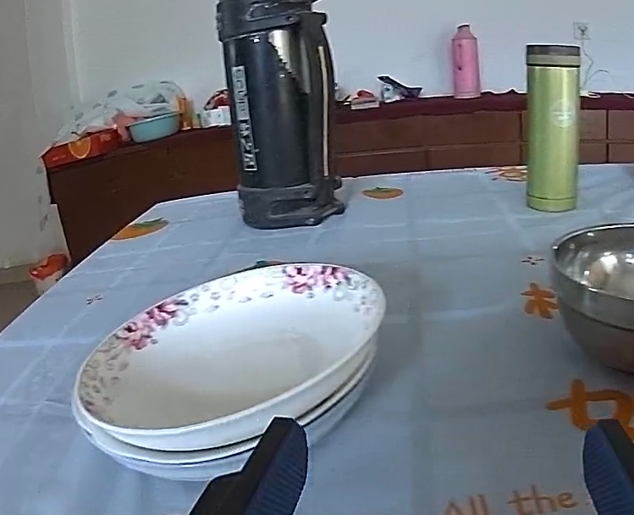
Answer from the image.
<question>Give the pixel coordinates of the black thermos. Not visible? Then just say n/a.</question>
<answer>(278,90)</answer>
<question>Can the camera see the green flask right now? Answer yes or no.</question>
<answer>yes</answer>
